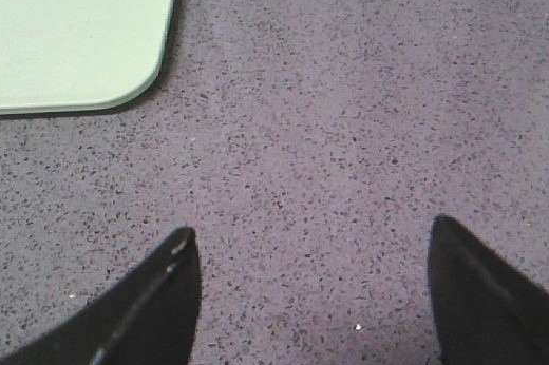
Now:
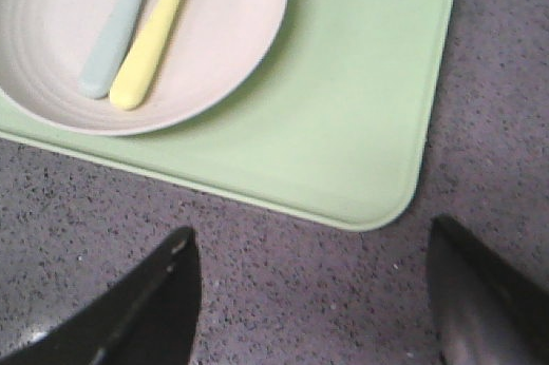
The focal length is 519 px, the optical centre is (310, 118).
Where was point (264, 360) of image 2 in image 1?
[23, 232]
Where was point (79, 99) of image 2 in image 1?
out of view
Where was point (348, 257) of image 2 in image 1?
[107, 134]
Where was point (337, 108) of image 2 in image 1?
[92, 37]
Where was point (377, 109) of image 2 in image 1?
[128, 30]
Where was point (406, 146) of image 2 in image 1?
[154, 45]
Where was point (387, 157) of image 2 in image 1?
[139, 58]
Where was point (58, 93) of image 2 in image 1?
out of view
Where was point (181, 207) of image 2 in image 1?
out of view
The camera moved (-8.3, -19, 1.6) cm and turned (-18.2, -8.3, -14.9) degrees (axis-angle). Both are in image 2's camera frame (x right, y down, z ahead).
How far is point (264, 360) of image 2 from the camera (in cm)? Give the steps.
In image 1: (23, 232)
Lens distortion: small
With the camera's turn undone = (23, 232) rotated by (18.2, 8.3, 14.9) degrees = (116, 1)
Disparity in y = 1 - 360 = -359 px
Pixels from centre = 1 - 118 = -117 px
Depth = (focal length × move down - pixels from centre × move ahead) / disparity = (519 × (-19) - (-117) × 1.6) / (-359) = (-9861 - (-187.2)) / (-359) = -9673.8 / (-359) = 26.9 cm
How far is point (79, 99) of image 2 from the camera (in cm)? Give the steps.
In image 1: out of view, so can't triangulate
Depth ≈ 31.8 cm
